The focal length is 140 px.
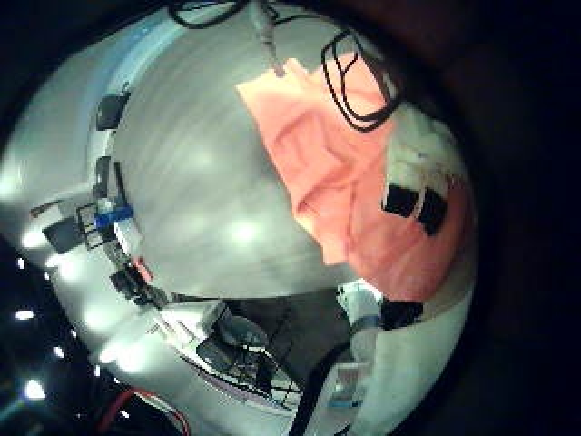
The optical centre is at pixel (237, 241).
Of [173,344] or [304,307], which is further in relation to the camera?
[173,344]

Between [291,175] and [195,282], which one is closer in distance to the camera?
[291,175]

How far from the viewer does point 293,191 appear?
0.233 meters

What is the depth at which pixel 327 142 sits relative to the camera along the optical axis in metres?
0.172

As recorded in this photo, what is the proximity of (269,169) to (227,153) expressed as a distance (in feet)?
0.371

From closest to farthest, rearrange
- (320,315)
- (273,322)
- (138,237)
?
(138,237) < (320,315) < (273,322)

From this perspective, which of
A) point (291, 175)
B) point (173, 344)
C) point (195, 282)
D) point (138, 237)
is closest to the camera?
point (291, 175)

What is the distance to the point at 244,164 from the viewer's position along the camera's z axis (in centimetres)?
28.5

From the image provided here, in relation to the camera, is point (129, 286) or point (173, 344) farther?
point (129, 286)

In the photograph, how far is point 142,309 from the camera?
379.1 centimetres

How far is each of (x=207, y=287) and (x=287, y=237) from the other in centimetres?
39.3

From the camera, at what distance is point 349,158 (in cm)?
16.3

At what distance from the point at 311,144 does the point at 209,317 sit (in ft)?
5.477

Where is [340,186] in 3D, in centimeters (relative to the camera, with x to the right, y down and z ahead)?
(18.1, -9.7, 19.0)

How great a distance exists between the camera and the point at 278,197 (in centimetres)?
27.7

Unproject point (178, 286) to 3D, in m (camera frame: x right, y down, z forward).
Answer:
(-0.312, 0.241, 0.684)

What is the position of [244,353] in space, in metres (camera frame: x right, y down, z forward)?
(0.085, 1.223, 1.221)

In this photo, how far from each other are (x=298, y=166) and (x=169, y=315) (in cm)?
267.3

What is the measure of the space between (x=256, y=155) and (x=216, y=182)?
12.5 centimetres

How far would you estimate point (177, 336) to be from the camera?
2.159 metres

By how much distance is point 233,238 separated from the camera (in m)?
0.380

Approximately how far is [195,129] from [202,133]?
0.109ft

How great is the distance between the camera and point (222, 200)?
0.351m
